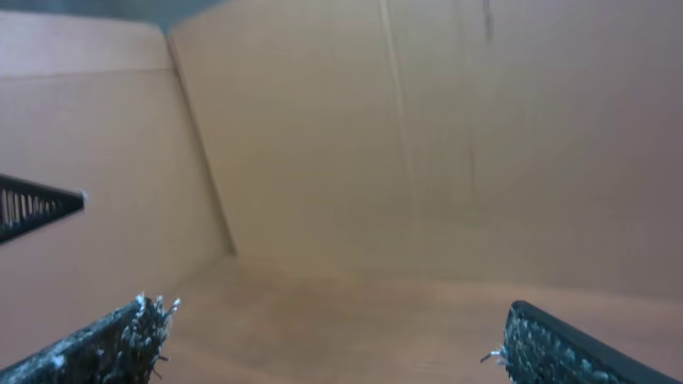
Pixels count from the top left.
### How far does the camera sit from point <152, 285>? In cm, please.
103.5 cm

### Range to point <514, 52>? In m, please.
0.606 m

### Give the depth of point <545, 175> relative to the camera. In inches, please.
25.6 in

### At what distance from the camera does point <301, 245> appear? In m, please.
1.052 m

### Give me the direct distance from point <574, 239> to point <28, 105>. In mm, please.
1221 mm

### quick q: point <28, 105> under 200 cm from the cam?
yes

